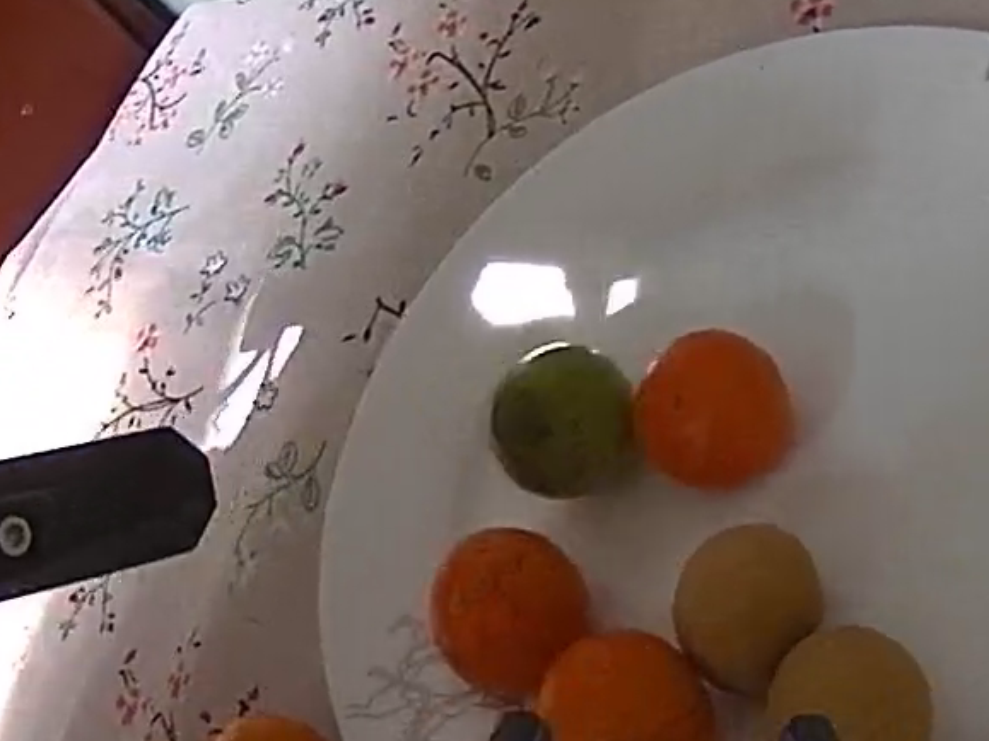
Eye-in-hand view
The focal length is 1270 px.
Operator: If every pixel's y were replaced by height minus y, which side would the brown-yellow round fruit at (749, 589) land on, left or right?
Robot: right
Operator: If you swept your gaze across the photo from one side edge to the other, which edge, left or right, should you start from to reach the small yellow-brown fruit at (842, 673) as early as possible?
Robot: right
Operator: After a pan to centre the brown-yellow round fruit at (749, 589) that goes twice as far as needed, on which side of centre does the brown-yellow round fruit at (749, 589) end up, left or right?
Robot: left
